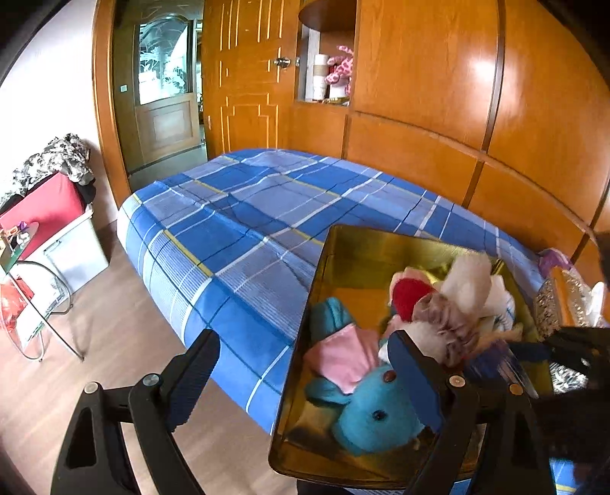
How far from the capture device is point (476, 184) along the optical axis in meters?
0.443

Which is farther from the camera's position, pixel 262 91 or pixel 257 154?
pixel 262 91

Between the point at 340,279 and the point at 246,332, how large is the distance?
0.132 meters

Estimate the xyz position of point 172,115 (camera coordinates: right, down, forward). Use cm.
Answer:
(-179.0, -206.0, 236.0)

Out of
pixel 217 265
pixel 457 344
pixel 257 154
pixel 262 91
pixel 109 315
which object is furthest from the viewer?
pixel 262 91

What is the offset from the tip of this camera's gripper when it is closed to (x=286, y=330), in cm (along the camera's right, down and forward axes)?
(-1.7, 3.2, 10.5)

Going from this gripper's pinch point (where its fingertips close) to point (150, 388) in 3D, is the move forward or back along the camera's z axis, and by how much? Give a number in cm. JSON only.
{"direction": "back", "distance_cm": 7.1}

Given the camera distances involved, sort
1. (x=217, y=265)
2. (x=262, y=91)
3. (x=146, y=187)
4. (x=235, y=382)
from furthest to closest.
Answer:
(x=262, y=91) > (x=146, y=187) > (x=217, y=265) > (x=235, y=382)

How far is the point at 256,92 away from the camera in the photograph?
3.617 ft

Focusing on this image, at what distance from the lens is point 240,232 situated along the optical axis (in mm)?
353

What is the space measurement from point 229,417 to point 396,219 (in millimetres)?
721

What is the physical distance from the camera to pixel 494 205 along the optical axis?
432mm

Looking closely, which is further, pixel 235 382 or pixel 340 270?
pixel 340 270

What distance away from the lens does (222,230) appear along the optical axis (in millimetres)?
356

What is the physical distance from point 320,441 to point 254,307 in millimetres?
155

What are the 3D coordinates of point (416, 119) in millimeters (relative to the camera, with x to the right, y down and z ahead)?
(287, -370, 458)

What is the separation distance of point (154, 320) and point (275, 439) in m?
0.921

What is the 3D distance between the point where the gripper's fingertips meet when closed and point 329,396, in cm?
7.3

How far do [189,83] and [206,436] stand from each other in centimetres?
382.8

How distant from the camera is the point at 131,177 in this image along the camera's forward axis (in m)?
2.238

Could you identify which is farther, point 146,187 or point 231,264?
point 146,187

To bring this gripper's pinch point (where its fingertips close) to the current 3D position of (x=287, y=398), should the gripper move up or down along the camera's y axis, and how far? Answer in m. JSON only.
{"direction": "down", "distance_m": 0.060}

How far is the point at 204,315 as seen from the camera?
0.850ft

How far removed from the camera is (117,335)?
72.7 centimetres

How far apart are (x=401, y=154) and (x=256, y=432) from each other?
907 millimetres

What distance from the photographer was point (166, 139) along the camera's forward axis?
2.483 meters

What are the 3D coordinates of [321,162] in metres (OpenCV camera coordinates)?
(0.054, -0.296, 0.624)
